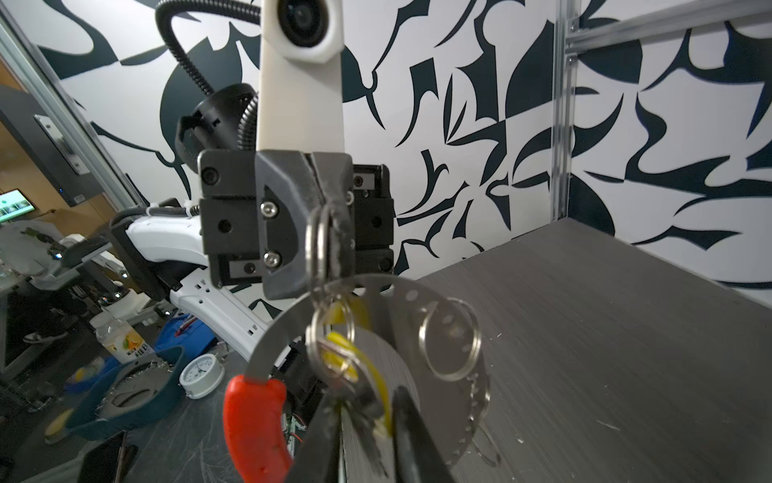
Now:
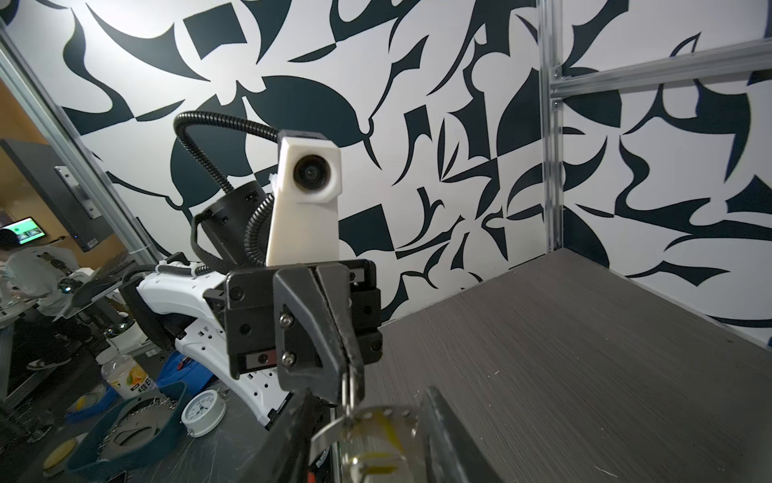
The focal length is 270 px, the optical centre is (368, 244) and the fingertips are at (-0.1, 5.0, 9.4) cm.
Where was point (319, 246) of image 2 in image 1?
[318, 134]
